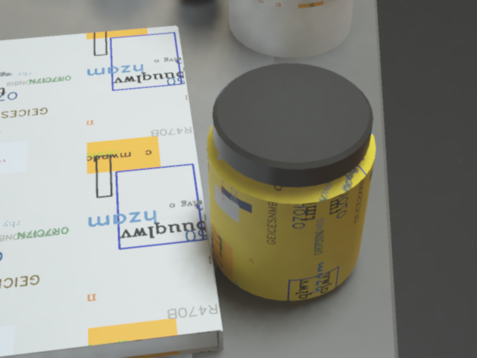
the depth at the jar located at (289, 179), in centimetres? The camera is 34 centimetres from the jar located at (289, 179).
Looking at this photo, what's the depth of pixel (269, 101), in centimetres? Close to 36 centimetres.
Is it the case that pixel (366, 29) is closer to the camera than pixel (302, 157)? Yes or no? no
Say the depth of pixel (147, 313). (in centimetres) Maybe 37 centimetres.
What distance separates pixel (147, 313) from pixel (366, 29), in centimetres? Roughly 29 centimetres in a straight line.
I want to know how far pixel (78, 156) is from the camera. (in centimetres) The depth is 45 centimetres.
